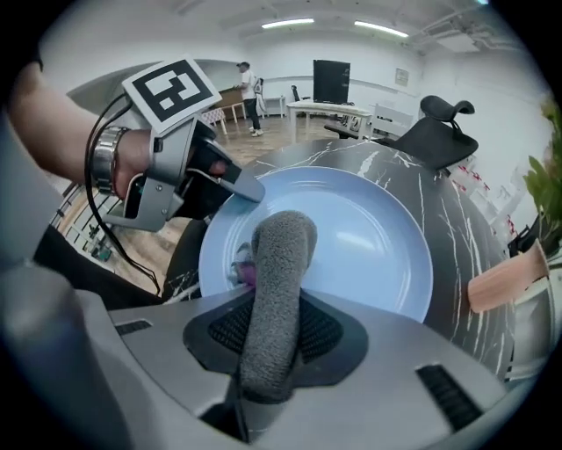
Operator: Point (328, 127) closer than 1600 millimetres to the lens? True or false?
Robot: True.
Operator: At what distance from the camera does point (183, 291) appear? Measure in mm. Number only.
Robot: 126
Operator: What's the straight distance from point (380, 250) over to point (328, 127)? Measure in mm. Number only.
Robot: 956
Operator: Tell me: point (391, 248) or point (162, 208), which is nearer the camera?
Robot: point (162, 208)
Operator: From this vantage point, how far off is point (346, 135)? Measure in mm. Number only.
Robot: 763
